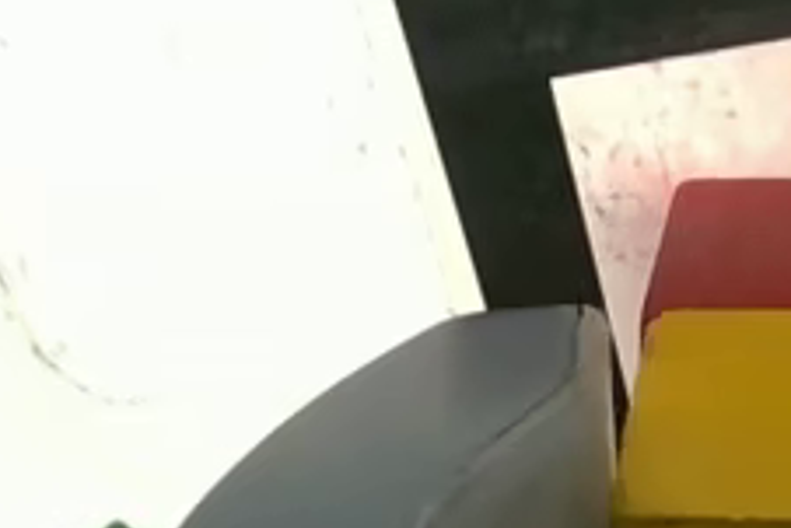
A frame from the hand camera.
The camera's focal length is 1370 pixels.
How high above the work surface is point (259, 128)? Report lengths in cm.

Around 0.0 cm.

